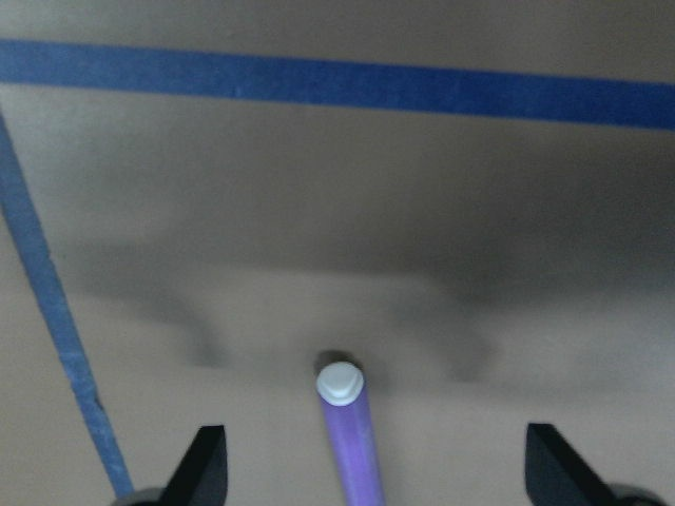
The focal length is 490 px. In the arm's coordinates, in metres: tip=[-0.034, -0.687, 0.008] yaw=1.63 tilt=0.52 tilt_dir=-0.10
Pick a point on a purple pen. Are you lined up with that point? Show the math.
Purple pen: at (349, 439)
Where the gripper would land: (378, 398)
Error right in the image ≈ -0.010 m
Error up in the image ≈ -0.010 m
Image right, in the arm's axes = (cos(yaw), sin(yaw)) = (cos(1.63), sin(1.63)) = (-0.059, 0.998)
Image up, in the arm's axes = (-sin(yaw), cos(yaw)) = (-0.998, -0.059)
Move = error right × image right + error up × image up = -0.010 × (-0.059, 0.998) + (-0.010) × (-0.998, -0.059) = (0.011, -0.009) m
New position = tip + move = (-0.034, -0.687) + (0.011, -0.009) = (-0.023, -0.696) m
Distance to move = √(0.011² + (-0.009)²) = 0.014 m
Lined up (within 0.02 m)? 0.014 < 0.02, so yes
